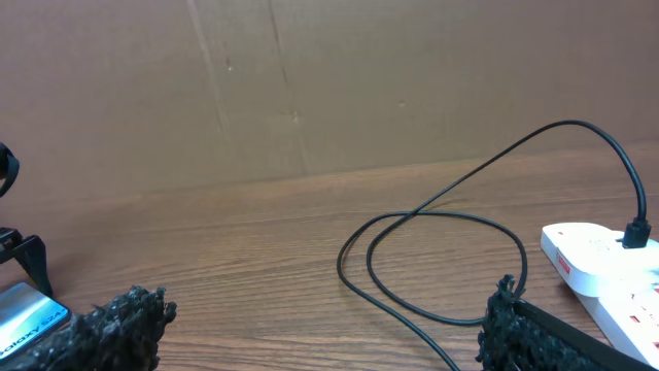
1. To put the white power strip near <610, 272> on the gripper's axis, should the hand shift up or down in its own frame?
Down
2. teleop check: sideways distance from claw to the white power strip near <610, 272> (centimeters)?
Right: 21.4 centimetres
